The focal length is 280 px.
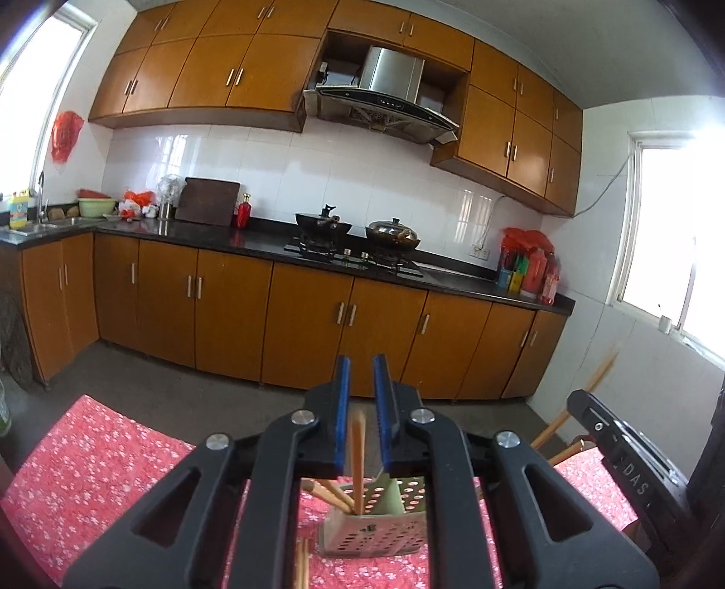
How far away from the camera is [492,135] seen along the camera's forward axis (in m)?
1.41

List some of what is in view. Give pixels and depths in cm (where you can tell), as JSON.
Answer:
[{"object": "cloth", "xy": [91, 467]}, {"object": "perforated metal utensil holder", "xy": [376, 528], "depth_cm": 19.9}]

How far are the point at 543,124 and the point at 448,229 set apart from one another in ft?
3.75

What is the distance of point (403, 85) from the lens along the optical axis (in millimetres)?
1309

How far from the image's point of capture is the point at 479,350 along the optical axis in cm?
157.6

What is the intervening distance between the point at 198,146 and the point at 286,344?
1.51m

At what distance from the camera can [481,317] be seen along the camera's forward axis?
1.51 m

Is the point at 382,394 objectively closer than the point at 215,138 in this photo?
Yes

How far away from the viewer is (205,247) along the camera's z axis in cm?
117.4

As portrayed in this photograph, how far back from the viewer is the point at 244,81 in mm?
1116

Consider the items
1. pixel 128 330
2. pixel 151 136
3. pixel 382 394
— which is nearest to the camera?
pixel 382 394

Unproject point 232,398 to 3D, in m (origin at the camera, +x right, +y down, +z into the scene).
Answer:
(-0.689, 0.544, 1.306)

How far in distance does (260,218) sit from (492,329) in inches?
64.72

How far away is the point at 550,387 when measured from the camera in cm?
166.8

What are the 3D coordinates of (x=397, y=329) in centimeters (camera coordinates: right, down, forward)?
(18.6, 17.5, 144.8)

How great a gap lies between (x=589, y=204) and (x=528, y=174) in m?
0.61

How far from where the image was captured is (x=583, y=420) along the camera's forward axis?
5.25 inches

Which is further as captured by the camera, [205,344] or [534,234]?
[534,234]
